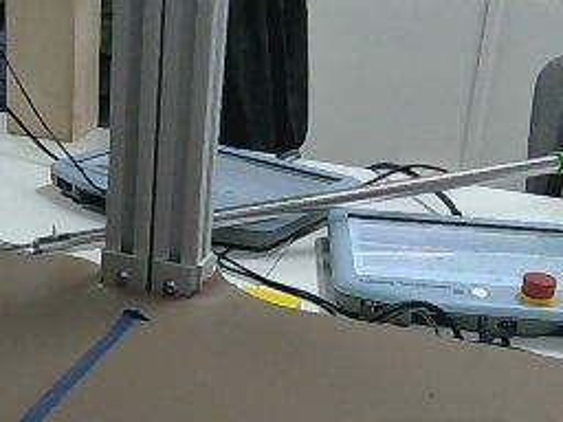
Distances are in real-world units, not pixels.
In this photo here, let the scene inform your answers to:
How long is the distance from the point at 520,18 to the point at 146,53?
1.984 m

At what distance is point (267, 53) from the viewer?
5.412 feet

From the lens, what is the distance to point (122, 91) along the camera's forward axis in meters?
0.603

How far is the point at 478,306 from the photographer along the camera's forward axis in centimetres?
85.9

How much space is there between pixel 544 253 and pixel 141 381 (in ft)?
1.892

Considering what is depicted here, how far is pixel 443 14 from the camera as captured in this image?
8.109 ft

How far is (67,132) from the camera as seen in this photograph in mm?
1336

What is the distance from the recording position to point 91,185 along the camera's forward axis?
108.3 centimetres

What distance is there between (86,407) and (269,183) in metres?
0.621

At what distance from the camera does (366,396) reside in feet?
1.794

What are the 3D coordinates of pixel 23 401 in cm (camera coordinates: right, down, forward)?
(-13.0, 9.6, 50.6)

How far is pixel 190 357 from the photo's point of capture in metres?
0.568

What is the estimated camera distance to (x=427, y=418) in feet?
1.750

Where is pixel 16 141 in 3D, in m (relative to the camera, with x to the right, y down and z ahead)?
(-0.341, -0.089, 1.301)

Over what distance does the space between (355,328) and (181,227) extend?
0.124 metres

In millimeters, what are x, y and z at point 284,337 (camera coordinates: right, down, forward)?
(2, 76, 605)
